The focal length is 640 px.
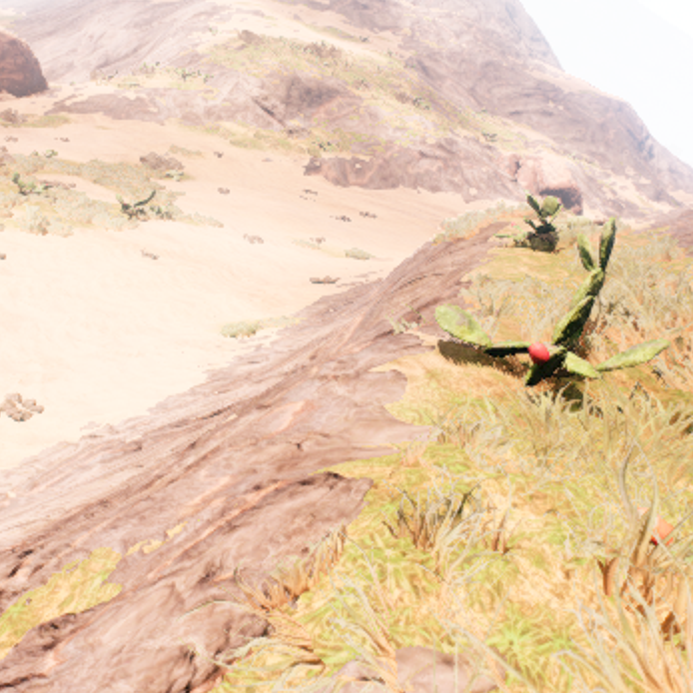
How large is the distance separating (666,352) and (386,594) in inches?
82.3

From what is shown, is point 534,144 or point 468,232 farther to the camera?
point 534,144

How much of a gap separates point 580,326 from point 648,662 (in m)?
1.45

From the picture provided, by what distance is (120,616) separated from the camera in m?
1.35

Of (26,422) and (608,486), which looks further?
(26,422)

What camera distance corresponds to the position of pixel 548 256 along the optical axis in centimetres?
543

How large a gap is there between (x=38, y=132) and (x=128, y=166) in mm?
5371

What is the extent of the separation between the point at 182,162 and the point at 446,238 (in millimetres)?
16196

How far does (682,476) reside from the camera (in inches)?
58.3

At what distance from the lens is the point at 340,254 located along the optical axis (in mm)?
15263

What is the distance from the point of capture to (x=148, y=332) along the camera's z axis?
8.02 m

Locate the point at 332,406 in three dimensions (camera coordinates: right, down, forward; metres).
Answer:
(-0.05, 0.18, 2.05)

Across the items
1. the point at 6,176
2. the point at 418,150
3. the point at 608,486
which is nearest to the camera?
the point at 608,486

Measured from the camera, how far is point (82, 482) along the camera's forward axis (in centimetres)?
374

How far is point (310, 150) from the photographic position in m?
27.4

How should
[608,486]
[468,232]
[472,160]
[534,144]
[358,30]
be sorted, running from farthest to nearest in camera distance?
1. [358,30]
2. [534,144]
3. [472,160]
4. [468,232]
5. [608,486]

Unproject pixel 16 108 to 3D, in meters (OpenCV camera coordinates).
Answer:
(-13.58, -9.77, 24.07)

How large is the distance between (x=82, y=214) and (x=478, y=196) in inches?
913

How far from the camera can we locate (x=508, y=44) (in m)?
60.9

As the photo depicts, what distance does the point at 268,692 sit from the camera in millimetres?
991

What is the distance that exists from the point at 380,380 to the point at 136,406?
4014mm

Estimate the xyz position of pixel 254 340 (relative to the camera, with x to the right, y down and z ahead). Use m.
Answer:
(-1.09, -0.10, 7.46)

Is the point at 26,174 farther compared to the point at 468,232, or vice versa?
the point at 26,174
